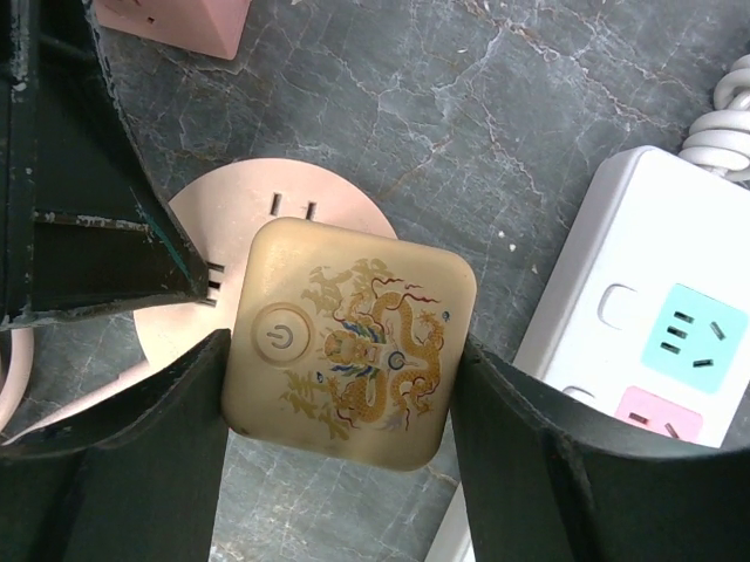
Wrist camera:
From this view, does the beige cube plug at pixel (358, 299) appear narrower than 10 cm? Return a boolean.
true
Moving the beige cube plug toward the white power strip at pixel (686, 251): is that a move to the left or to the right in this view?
right
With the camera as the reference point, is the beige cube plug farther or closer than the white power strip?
closer
